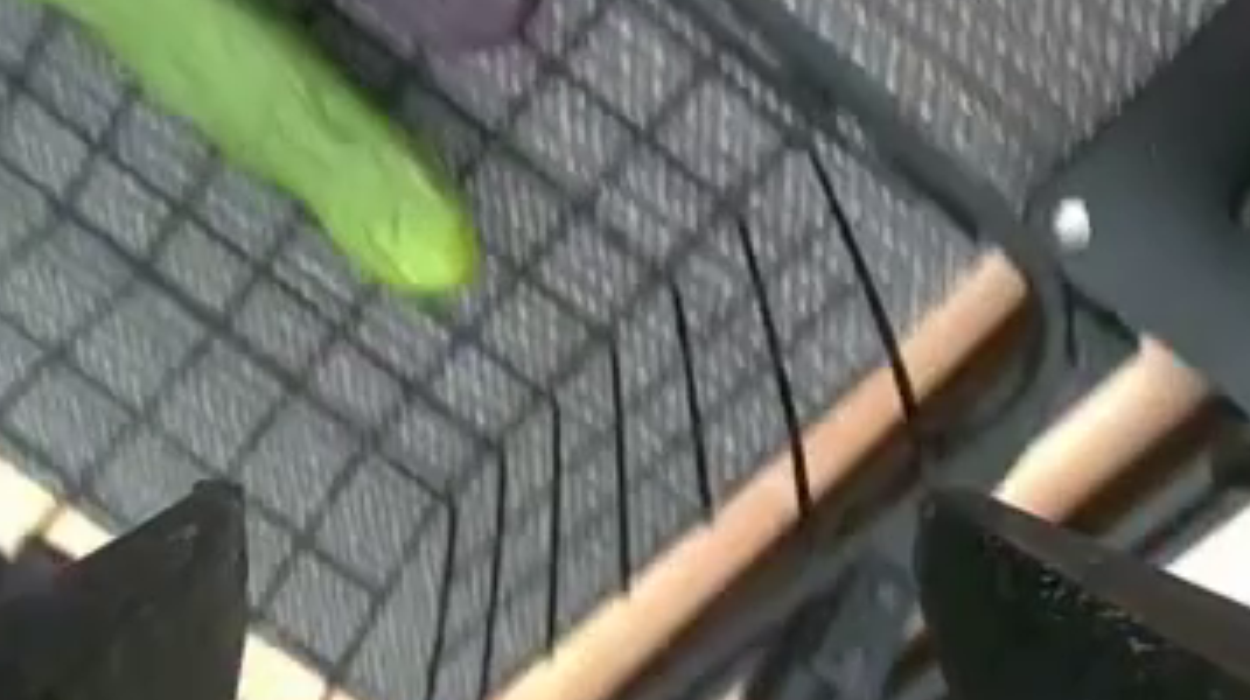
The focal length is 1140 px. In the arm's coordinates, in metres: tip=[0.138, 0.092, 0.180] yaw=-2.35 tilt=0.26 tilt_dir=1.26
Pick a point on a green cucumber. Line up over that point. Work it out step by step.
Green cucumber: pixel (215, 61)
Spot straight below the gripper: (720, 53)
Offset right in the image: about -0.115 m
Offset up in the image: about 0.000 m
Image right, in the arm's axes = (cos(yaw), sin(yaw)) = (cos(-2.35), sin(-2.35)) = (-0.703, -0.711)
Image up, in the arm's axes = (-sin(yaw), cos(yaw)) = (0.711, -0.703)
Move = offset right * image right + offset up * image up = -0.115 * (-0.703, -0.711) + 0.000 * (0.711, -0.703) = (0.081, 0.082) m
Target = tip + move = (0.138, 0.092) + (0.081, 0.082) = (0.219, 0.174) m
Length of the move = sqrt(0.081^2 + 0.082^2) = 0.115 m
Lined up before moving (within 0.02 m)? 0.115 >= 0.02, so no
